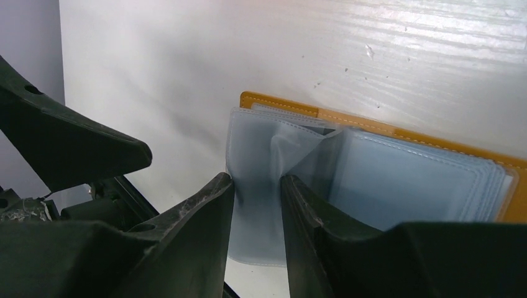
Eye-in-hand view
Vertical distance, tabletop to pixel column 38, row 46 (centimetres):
2.3
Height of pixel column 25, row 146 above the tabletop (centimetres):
11.4
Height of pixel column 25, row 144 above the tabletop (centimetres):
11.4
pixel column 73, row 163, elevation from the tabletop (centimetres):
9.6
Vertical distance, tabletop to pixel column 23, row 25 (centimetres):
3.8
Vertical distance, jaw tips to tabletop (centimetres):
3.6
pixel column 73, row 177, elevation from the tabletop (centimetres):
9.6
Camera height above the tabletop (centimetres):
14.3
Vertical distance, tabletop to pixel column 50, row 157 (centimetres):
10.5
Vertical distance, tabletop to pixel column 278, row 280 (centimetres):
0.0
